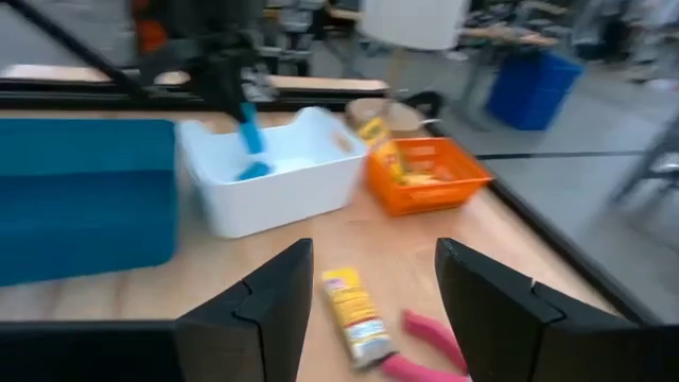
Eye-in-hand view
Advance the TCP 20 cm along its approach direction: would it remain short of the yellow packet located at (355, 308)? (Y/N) N
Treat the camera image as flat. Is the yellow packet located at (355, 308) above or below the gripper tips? below
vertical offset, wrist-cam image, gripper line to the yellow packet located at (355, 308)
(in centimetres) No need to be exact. 15 cm down
